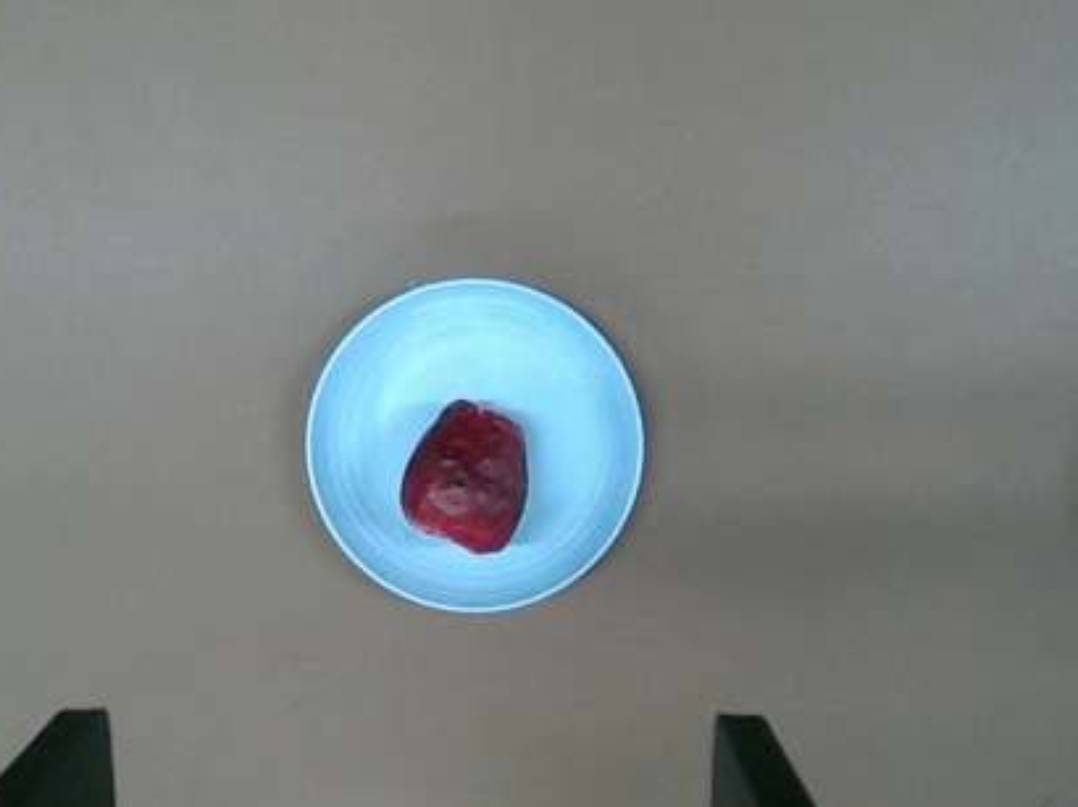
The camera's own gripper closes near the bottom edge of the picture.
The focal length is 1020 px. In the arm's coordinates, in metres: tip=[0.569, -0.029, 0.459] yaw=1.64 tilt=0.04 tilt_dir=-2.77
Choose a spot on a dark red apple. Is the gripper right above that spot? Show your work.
Dark red apple: pixel (469, 474)
Spot straight below the gripper: (466, 468)
Offset right in the image ≈ 0.002 m
Offset up in the image ≈ -0.003 m
Image right, in the arm's axes = (cos(yaw), sin(yaw)) = (cos(1.64), sin(1.64)) = (-0.069, 0.998)
Image up, in the arm's axes = (-sin(yaw), cos(yaw)) = (-0.998, -0.069)
Move = offset right × image right + offset up × image up = 0.002 × (-0.069, 0.998) + (-0.003) × (-0.998, -0.069) = (0.003, 0.002) m
Target = tip + move = (0.569, -0.029) + (0.003, 0.002) = (0.572, -0.027) m
Length of the move = √(0.003² + 0.002²) = 0.004 m
Lined up (within 0.02 m)? 0.004 < 0.02, so yes
